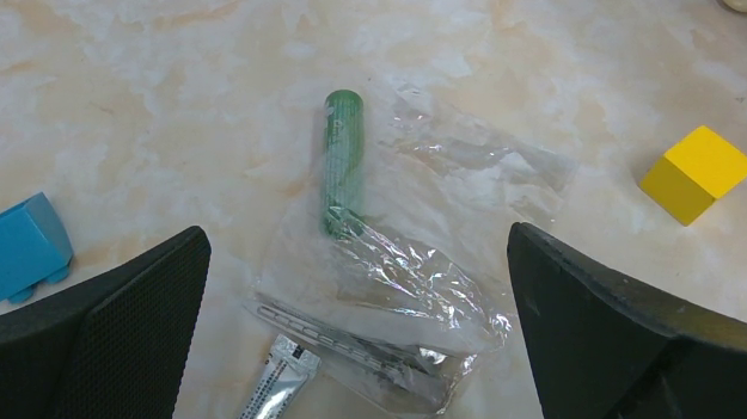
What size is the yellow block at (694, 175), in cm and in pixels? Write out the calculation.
True size ≈ 3.4 cm
Endpoints: (663, 207), (728, 142)
Size in pixels = sqrt((728 - 663)^2 + (207 - 142)^2) = 92 px
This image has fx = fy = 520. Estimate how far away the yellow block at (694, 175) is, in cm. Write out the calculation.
Depth = focal length * true size / size in pixels = 520 * 3.4 / 92 = 19.2 cm
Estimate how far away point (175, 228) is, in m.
0.227
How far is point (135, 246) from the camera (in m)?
0.224
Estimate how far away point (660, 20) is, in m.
0.269
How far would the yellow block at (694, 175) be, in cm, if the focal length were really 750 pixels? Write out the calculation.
Depth = focal length * true size / size in pixels = 750 * 3.4 / 92 = 27.7 cm
